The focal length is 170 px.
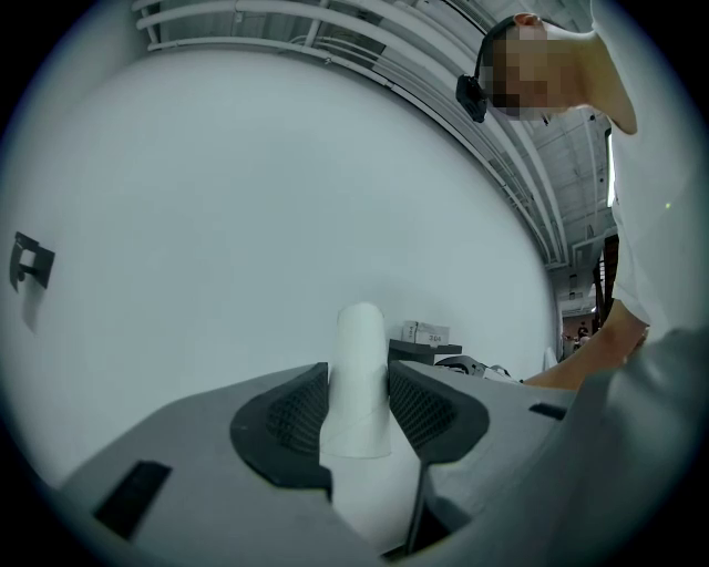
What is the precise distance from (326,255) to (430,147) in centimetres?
92.8

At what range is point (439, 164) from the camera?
0.732 metres

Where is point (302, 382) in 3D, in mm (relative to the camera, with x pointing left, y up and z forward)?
(28, -54, 78)

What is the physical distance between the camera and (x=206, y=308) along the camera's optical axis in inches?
9.59

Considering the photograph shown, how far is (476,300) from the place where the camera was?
0.603 metres

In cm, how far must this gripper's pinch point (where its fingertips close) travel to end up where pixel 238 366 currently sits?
28.1

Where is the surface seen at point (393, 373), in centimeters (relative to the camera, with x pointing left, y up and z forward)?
(-2.5, -6.3, 10.2)

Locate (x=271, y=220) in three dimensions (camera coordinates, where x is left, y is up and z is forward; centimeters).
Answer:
(18.0, 12.7, 32.5)

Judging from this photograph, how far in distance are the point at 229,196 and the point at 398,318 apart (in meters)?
0.491

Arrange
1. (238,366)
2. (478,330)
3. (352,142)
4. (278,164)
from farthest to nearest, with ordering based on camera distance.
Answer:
(478,330) > (352,142) > (278,164) > (238,366)

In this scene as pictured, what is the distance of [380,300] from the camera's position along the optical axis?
1.311 feet

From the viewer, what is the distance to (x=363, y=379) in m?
0.105

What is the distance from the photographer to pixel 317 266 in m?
0.350

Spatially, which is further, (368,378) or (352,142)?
(352,142)

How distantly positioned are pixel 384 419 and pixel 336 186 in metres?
0.478

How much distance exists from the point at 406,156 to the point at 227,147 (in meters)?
0.653

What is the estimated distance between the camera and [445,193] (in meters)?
0.671

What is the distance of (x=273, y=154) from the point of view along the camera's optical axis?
35.2 centimetres

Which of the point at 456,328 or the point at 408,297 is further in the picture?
the point at 456,328

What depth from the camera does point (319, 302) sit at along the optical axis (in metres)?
0.337

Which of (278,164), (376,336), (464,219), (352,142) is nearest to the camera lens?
(376,336)

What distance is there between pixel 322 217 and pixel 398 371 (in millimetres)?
364

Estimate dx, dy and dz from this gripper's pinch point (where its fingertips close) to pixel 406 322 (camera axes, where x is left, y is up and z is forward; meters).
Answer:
(-0.114, -0.051, 0.280)

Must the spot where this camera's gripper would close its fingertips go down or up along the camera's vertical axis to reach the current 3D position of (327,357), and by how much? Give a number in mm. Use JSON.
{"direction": "down", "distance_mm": 104}

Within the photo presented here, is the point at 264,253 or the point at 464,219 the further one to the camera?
the point at 464,219

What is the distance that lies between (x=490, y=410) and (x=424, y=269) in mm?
481

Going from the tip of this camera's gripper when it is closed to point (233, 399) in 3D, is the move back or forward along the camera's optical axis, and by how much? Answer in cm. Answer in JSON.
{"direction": "back", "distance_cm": 5.9}
